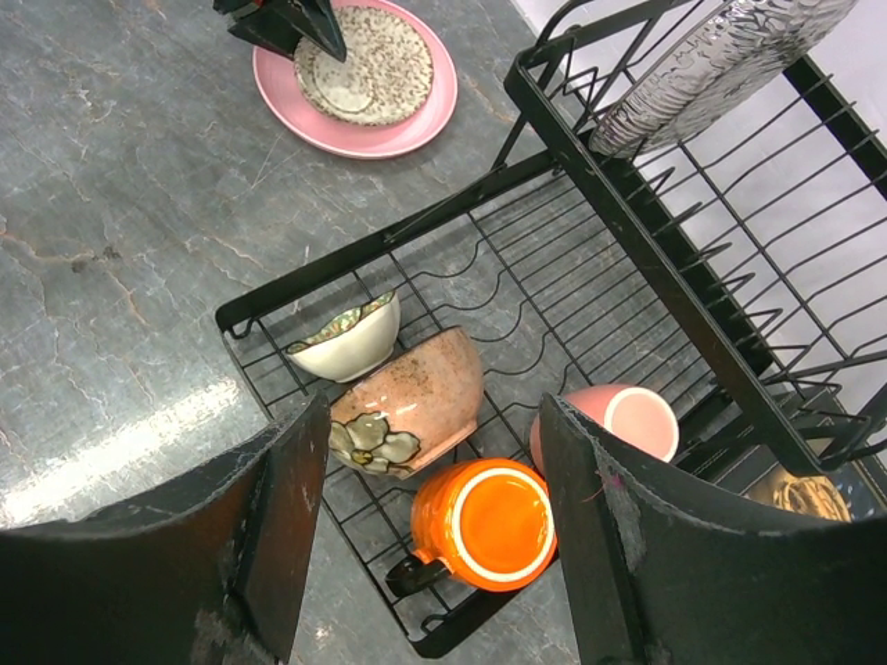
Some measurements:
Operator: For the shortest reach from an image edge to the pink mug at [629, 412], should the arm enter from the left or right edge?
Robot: right
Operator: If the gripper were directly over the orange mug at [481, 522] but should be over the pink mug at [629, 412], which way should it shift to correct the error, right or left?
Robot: right
